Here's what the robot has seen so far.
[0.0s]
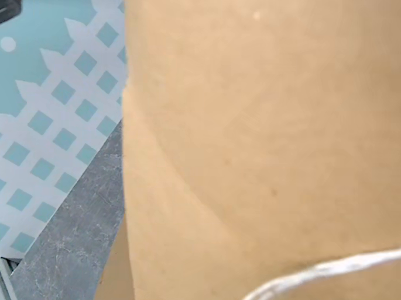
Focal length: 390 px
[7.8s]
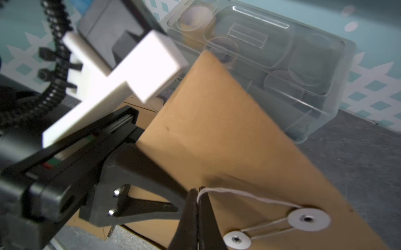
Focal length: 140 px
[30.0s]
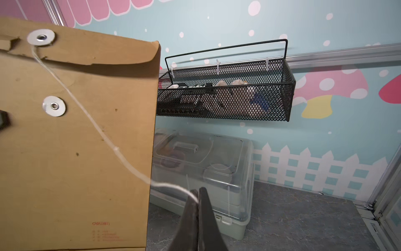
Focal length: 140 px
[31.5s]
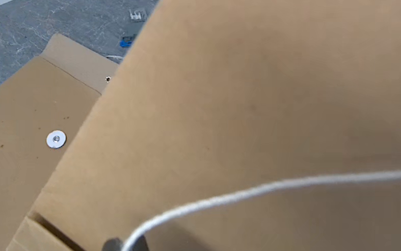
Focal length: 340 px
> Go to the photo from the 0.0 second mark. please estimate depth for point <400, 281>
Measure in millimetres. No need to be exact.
~70mm.
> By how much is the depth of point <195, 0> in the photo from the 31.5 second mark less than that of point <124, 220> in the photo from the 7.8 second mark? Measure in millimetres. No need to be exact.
37mm.
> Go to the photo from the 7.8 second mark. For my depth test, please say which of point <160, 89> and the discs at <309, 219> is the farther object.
The discs at <309, 219>.
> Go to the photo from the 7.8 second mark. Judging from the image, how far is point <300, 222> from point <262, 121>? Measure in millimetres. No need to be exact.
~76mm.
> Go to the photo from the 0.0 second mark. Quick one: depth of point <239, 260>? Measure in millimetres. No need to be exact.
~98mm.
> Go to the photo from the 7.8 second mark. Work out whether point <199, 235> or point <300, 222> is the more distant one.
Point <300, 222>.
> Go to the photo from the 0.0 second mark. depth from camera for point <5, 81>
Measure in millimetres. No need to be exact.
~631mm.
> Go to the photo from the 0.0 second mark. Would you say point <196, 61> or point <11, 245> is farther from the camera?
Point <11, 245>.
